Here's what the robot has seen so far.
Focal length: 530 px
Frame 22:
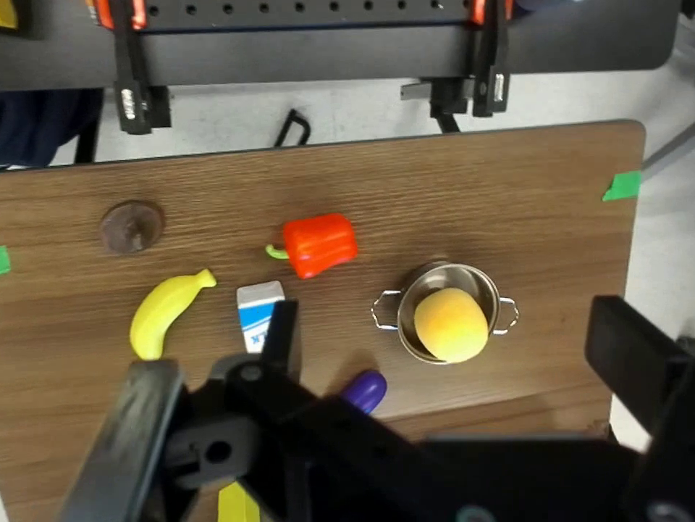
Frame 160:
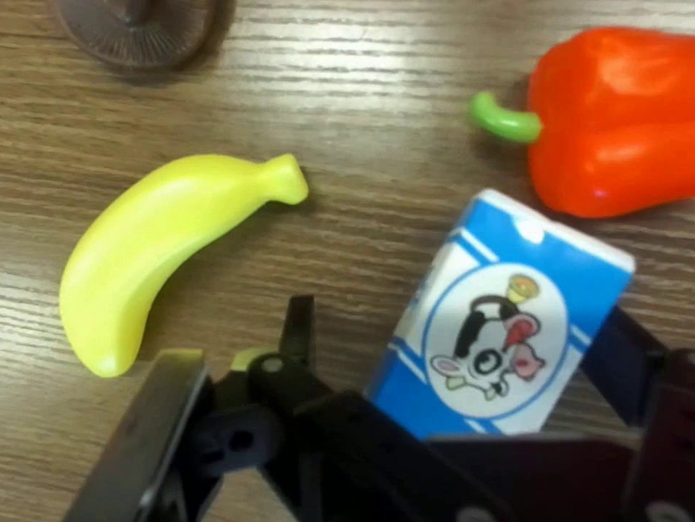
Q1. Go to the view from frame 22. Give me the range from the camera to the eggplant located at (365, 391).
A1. The range from the camera to the eggplant located at (365, 391) is 51.7 cm.

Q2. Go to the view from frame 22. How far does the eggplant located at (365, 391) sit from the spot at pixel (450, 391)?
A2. Taking depth into account, the spot at pixel (450, 391) and the eggplant located at (365, 391) are 9.4 cm apart.

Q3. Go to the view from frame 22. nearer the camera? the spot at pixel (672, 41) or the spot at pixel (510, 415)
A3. Looking at the spot at pixel (672, 41) and the spot at pixel (510, 415), what sits nearer the lens is the spot at pixel (672, 41).

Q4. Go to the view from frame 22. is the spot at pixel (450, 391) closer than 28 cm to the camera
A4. nope

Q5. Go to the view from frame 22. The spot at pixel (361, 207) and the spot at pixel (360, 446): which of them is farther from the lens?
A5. Given the spot at pixel (361, 207) and the spot at pixel (360, 446), the farther one from the lens is the spot at pixel (361, 207).

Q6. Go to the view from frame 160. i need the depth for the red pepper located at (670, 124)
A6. The estimated depth of the red pepper located at (670, 124) from the camera is 12.4 cm.

